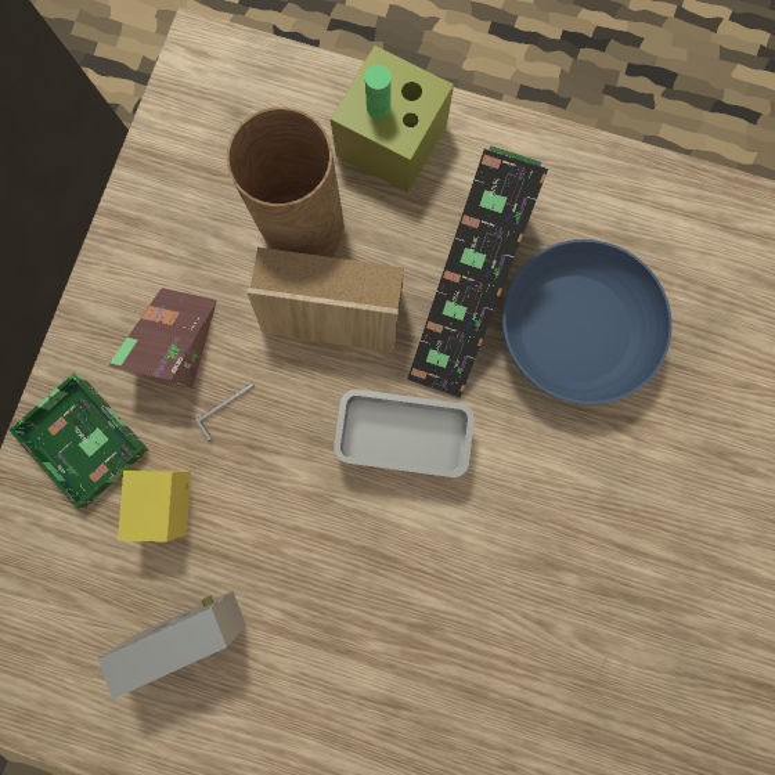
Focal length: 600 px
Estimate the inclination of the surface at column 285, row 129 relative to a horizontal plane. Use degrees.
90 degrees
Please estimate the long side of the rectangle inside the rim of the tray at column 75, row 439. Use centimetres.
9.6 cm
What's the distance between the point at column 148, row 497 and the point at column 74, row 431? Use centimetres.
12.6 cm
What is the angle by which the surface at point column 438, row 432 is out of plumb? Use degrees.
90 degrees
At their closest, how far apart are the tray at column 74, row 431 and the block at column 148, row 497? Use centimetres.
1.4 cm
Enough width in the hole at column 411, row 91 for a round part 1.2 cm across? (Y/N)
Y
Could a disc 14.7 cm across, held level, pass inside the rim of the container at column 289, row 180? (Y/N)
N
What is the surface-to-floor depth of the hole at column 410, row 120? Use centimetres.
1.7 cm
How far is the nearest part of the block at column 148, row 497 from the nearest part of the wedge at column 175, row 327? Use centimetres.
8.2 cm
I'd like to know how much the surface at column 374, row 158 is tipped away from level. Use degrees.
90 degrees
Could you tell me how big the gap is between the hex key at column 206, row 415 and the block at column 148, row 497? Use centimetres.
3.4 cm
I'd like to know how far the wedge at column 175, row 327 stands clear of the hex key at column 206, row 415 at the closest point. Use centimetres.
2.8 cm
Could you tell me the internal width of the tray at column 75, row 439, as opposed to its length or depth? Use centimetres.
7.4 cm
